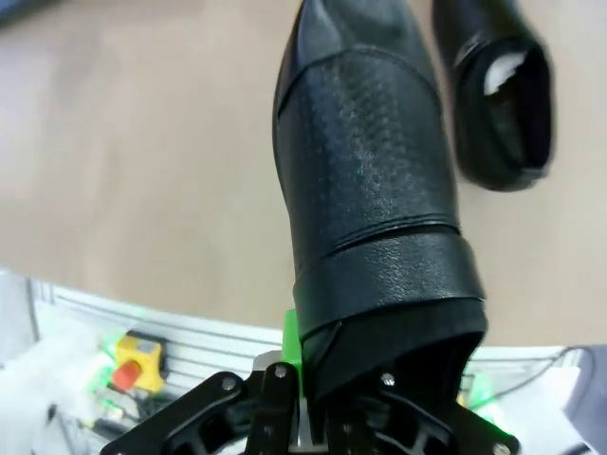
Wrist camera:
- Between the shoe at (370, 190) and the spot at (267, 264), how far is it, in m? Leave out the unit.
= 0.25
- farther from camera: the shoe at (370, 190) than the spot at (457, 122)? Reply YES or NO.
= NO
- What's the spatial distance between the spot at (581, 378) and the spot at (533, 47), in m? Leave out the unit.
= 0.62
